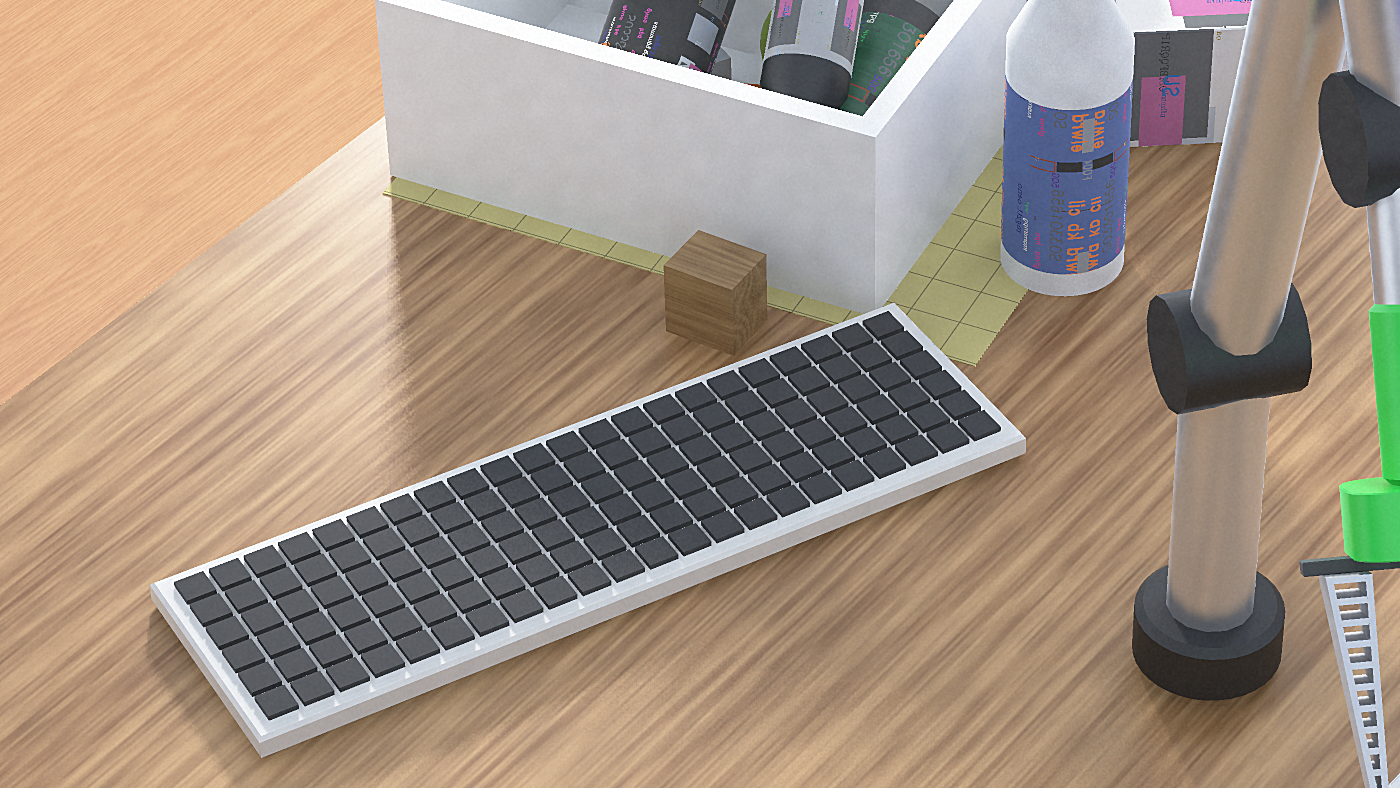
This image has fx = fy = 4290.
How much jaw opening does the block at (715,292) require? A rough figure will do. Approximately 6 cm
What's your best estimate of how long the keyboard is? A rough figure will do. Approximately 43 cm
